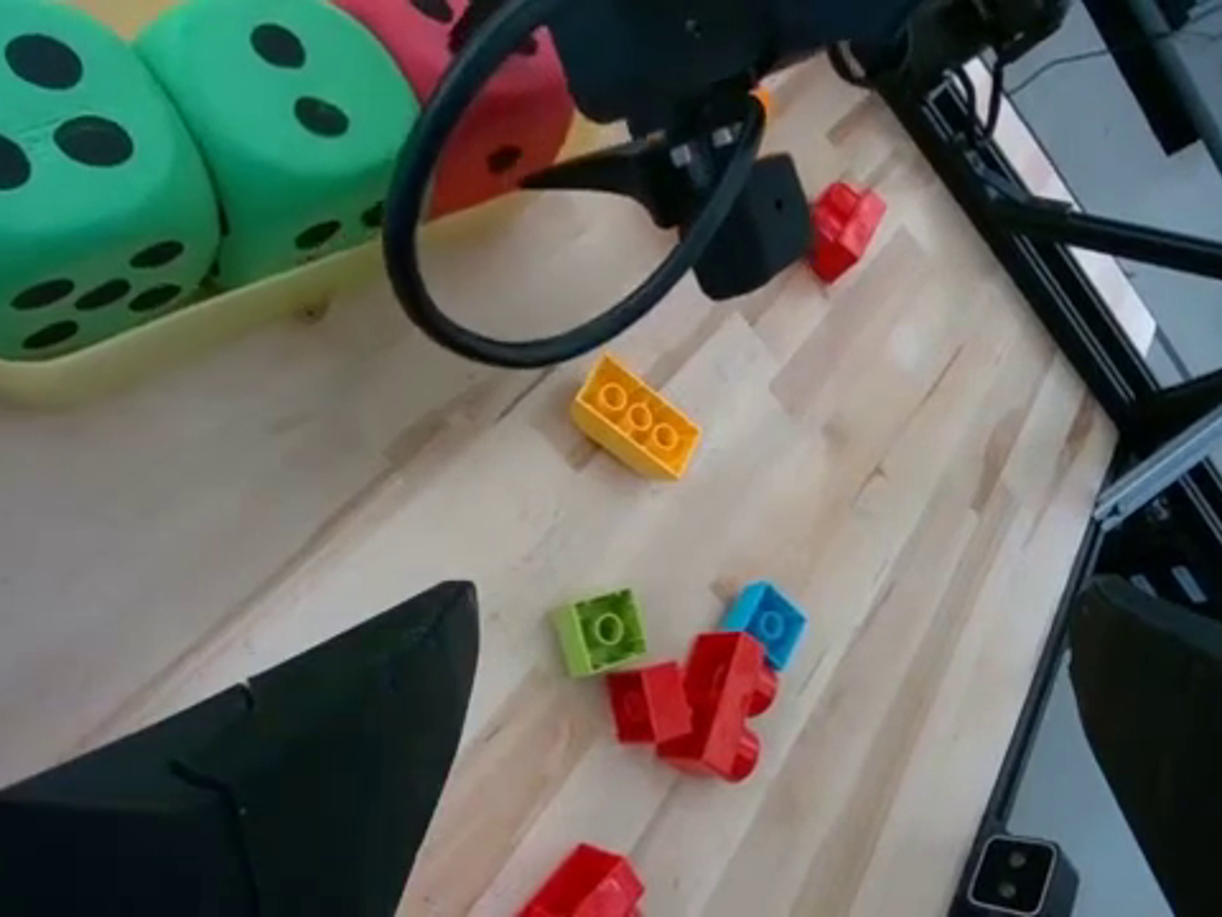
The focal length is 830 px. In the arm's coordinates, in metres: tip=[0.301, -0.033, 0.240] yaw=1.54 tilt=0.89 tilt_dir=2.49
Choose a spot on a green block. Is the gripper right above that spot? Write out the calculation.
Green block: at (599, 622)
Spot straight below the gripper: (329, 701)
Offset right in the picture ≈ 0.105 m
Offset up in the picture ≈ 0.035 m
Picture right, in the arm's axes = (cos(yaw), sin(yaw)) = (cos(1.54), sin(1.54)) = (0.031, 1.000)
Picture up, in the arm's axes = (-sin(yaw), cos(yaw)) = (-1.000, 0.031)
Move = offset right · picture right + offset up · picture up = 0.105 · (0.031, 1.000) + 0.035 · (-1.000, 0.031) = (-0.032, 0.106) m
Goal = tip + move = (0.301, -0.033) + (-0.032, 0.106) = (0.269, 0.073) m
Distance to move = √((-0.032)² + 0.106²) = 0.111 m
Lined up (within 0.02 m)? 0.111 ≥ 0.02, so no
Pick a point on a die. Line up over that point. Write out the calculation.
Die: at (44, 207)
Spot straight below the gripper: (329, 701)
Offset right in the picture ≈ -0.108 m
Offset up in the picture ≈ 0.123 m
Picture right, in the arm's axes = (cos(yaw), sin(yaw)) = (cos(1.54), sin(1.54)) = (0.031, 1.000)
Picture up, in the arm's axes = (-sin(yaw), cos(yaw)) = (-1.000, 0.031)
Move = offset right · picture right + offset up · picture up = -0.108 · (0.031, 1.000) + 0.123 · (-1.000, 0.031) = (-0.126, -0.104) m
Goal = tip + move = (0.301, -0.033) + (-0.126, -0.104) = (0.175, -0.137) m
Distance to move = √((-0.126)² + (-0.104)²) = 0.163 m
Lined up before the move (within 0.02 m)? 0.163 ≥ 0.02, so no
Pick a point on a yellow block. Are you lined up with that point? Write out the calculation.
Yellow block: at (622, 411)
Spot straight below the gripper: (329, 701)
Offset right in the picture ≈ 0.113 m
Offset up in the picture ≈ 0.137 m
Picture right, in the arm's axes = (cos(yaw), sin(yaw)) = (cos(1.54), sin(1.54)) = (0.031, 1.000)
Picture up, in the arm's axes = (-sin(yaw), cos(yaw)) = (-1.000, 0.031)
Move = offset right · picture right + offset up · picture up = 0.113 · (0.031, 1.000) + 0.137 · (-1.000, 0.031) = (-0.133, 0.117) m
Goal = tip + move = (0.301, -0.033) + (-0.133, 0.117) = (0.168, 0.084) m
Distance to move = √((-0.133)² + 0.117²) = 0.177 m
Lined up (within 0.02 m)? 0.177 ≥ 0.02, so no
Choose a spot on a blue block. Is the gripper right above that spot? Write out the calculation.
Blue block: at (765, 612)
Spot straight below the gripper: (329, 701)
Offset right in the picture ≈ 0.194 m
Offset up in the picture ≈ 0.047 m
Picture right, in the arm's axes = (cos(yaw), sin(yaw)) = (cos(1.54), sin(1.54)) = (0.031, 1.000)
Picture up, in the arm's axes = (-sin(yaw), cos(yaw)) = (-1.000, 0.031)
Move = offset right · picture right + offset up · picture up = 0.194 · (0.031, 1.000) + 0.047 · (-1.000, 0.031) = (-0.041, 0.195) m
Goal = tip + move = (0.301, -0.033) + (-0.041, 0.195) = (0.260, 0.162) m
Distance to move = √((-0.041)² + 0.195²) = 0.199 m
Lined up (within 0.02 m)? 0.199 ≥ 0.02, so no
